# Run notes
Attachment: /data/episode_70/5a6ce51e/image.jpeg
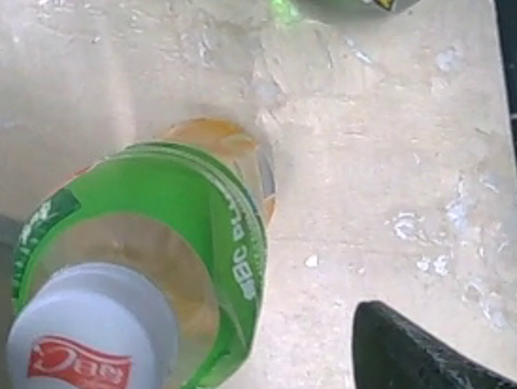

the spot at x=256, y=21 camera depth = 33.4 cm
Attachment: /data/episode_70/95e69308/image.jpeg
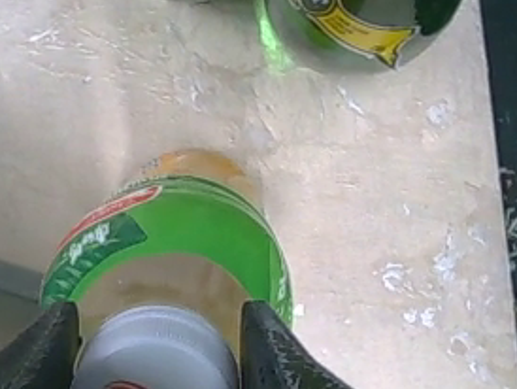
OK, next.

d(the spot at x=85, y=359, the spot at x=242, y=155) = 22.2 cm
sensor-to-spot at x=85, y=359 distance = 12.2 cm
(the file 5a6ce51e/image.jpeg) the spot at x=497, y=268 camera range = 34.8 cm
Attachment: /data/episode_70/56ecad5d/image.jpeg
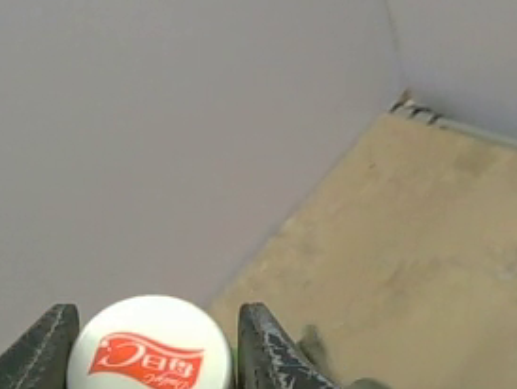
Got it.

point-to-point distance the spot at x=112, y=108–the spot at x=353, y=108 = 36.3 cm
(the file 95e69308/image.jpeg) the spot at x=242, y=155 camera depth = 33.8 cm
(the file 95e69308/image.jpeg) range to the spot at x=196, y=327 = 12.6 cm
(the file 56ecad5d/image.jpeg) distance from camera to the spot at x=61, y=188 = 66.1 cm
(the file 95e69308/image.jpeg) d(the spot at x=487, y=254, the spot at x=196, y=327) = 24.6 cm
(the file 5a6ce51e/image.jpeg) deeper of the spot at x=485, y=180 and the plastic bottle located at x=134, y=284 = The spot at x=485, y=180
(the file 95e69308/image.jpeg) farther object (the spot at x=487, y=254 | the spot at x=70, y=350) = The spot at x=487, y=254
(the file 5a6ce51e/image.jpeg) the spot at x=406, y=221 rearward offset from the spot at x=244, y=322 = 17.0 cm
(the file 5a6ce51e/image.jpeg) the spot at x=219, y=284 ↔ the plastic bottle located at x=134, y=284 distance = 3.3 cm
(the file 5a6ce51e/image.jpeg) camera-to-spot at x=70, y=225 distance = 15.5 cm
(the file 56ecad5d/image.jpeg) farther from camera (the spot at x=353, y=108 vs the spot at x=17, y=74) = The spot at x=353, y=108
